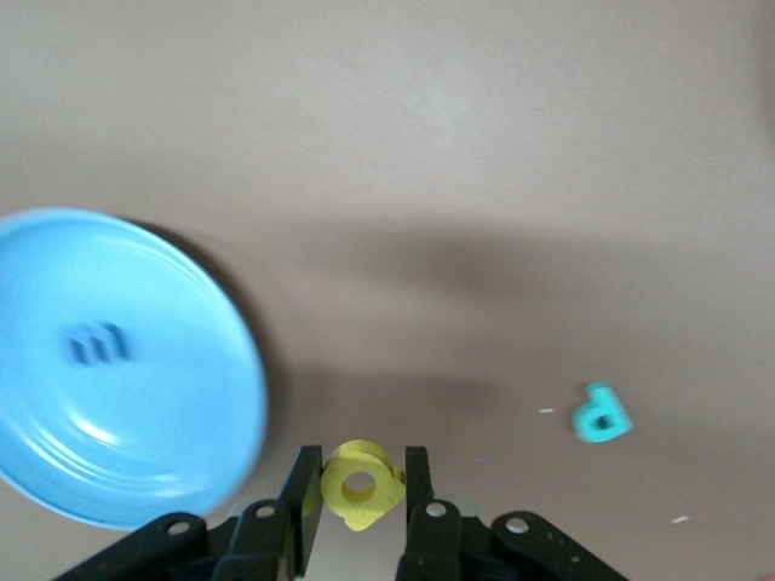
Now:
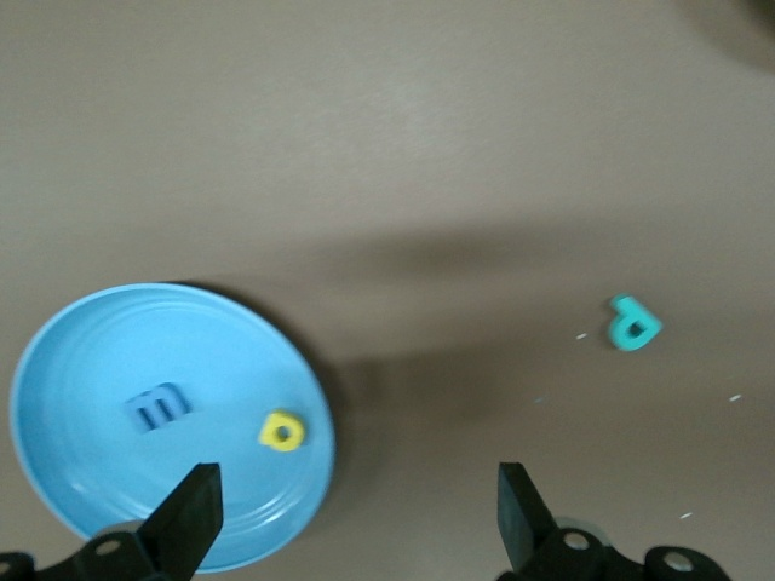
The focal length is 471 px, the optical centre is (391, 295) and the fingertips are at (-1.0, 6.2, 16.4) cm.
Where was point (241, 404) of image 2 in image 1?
[178, 369]
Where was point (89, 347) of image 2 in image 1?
[39, 266]
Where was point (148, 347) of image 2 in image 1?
[100, 282]
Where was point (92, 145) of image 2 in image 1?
[101, 53]
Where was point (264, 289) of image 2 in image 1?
[238, 261]
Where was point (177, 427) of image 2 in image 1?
[107, 371]
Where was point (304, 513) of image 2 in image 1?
[204, 504]
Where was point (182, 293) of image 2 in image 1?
[149, 241]
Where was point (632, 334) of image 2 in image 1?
[597, 425]
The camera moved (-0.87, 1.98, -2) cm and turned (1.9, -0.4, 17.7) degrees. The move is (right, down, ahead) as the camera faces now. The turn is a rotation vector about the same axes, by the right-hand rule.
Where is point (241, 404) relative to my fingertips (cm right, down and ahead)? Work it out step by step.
Same point in image 1: (178, 369)
Lens distortion: small
With the camera's turn undone = (178, 369) rotated by (-1.9, 0.4, -17.7) degrees = (215, 446)
Shift in y = 446 - 404 = 42 px
Pixels from centre = 446 - 295 = 151 px
Depth = (focal length * move down - pixels from centre * move ahead) / shift = (471 * 1.98 - 151 * (-2)) / 42 = (932.58 - (-302)) / 42 = 1234.58 / 42 = 29.4 cm
Right of the camera = (x - centre x) * depth / focal length = (241 - 391) * 29.4 / 471 = -9.4 cm
Down from the camera = (y - centre y) * depth / focal length = (404 - 295) * 29.4 / 471 = 6.8 cm
Offset = (right, down, depth) - fingertips = (-9.4, 6.8, 29.4) - (-1.0, 6.2, 16.4) = (-8.4, 0.6, 13.0) cm
If I closed now, would that point be between the fingertips? no
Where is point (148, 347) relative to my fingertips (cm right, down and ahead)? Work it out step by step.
Same point in image 1: (100, 282)
Lens distortion: small
With the camera's turn undone = (100, 282) rotated by (-1.9, 0.4, -17.7) degrees = (116, 386)
Shift in y = 386 - 347 = 39 px
Pixels from centre = 386 - 295 = 91 px
Depth = (focal length * move down - pixels from centre * move ahead) / shift = (471 * 1.98 - 91 * (-2)) / 39 = (932.58 - (-182)) / 39 = 1114.58 / 39 = 28.6 cm
Right of the camera = (x - centre x) * depth / focal length = (148 - 391) * 28.6 / 471 = -14.8 cm
Down from the camera = (y - centre y) * depth / focal length = (347 - 295) * 28.6 / 471 = 3.2 cm
Offset = (right, down, depth) - fingertips = (-14.8, 3.2, 28.6) - (-1.0, 6.2, 16.4) = (-13.8, -3.0, 12.2) cm
If I closed now, would that point be between the fingertips? no
